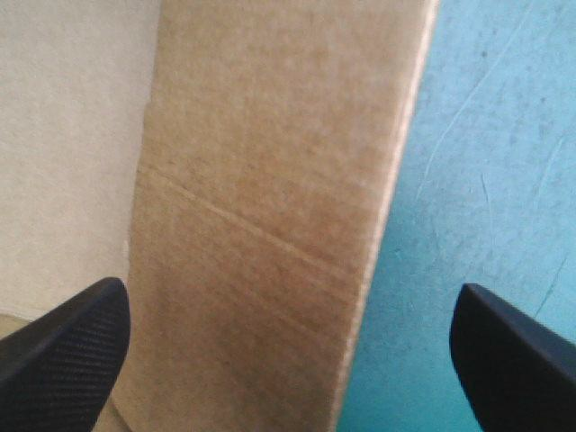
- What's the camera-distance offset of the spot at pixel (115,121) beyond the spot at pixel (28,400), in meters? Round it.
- 0.13 m
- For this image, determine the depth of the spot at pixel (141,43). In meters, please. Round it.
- 0.20 m
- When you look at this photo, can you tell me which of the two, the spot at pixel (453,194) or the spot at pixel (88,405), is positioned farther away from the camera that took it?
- the spot at pixel (453,194)
